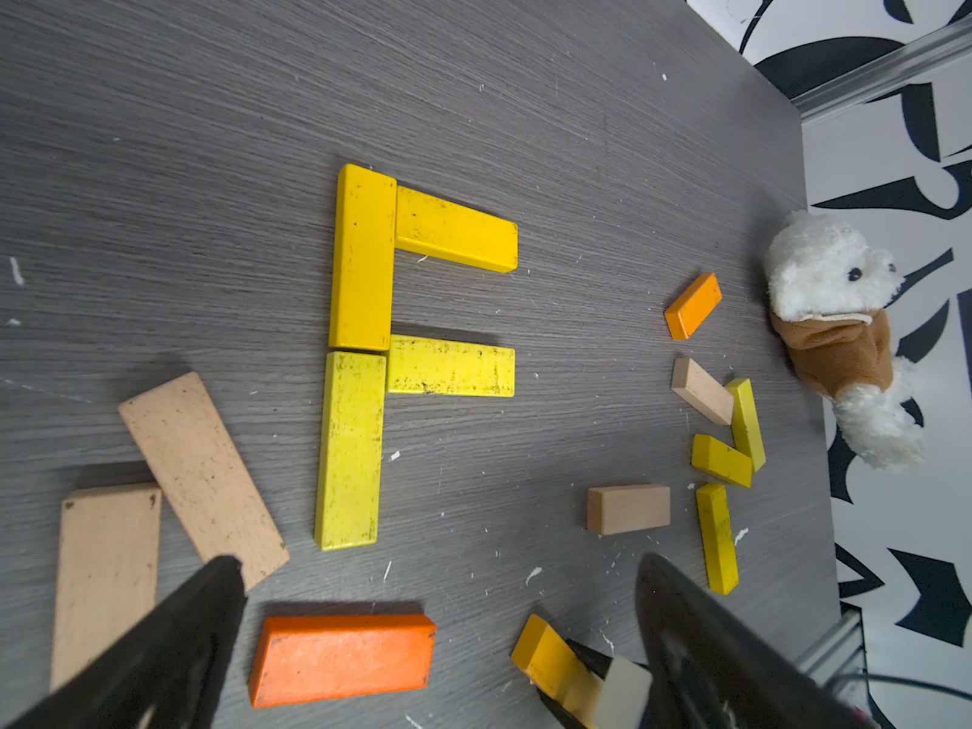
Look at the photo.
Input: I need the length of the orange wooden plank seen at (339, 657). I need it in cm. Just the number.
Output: 8.9
